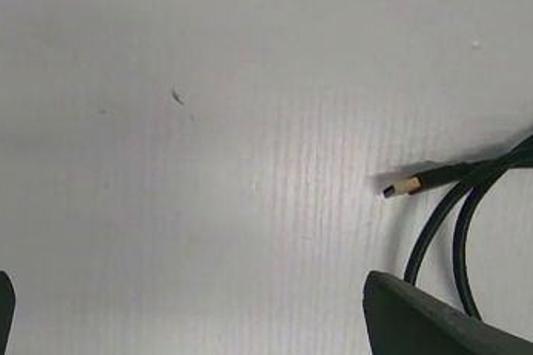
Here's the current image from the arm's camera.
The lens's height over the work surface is 27.2 cm.
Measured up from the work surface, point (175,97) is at 0.0 cm.
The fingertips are 12.7 cm off the work surface.
